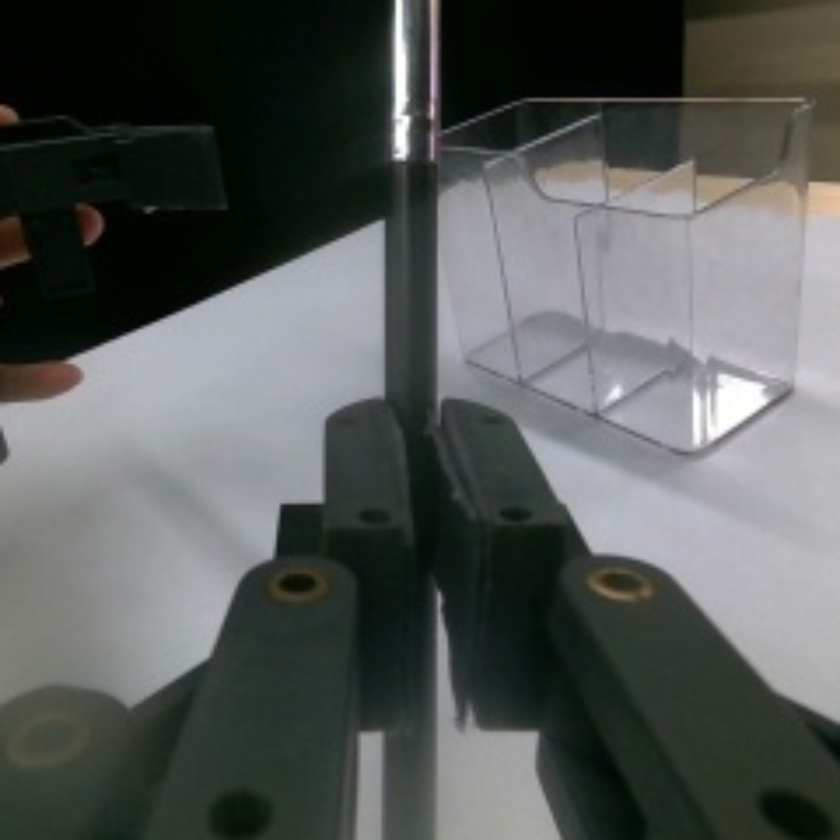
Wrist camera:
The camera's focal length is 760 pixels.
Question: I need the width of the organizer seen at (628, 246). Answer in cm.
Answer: 12.4 cm.

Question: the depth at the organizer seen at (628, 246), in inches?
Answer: 9.0 in.

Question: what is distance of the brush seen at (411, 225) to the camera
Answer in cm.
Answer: 8.7 cm.

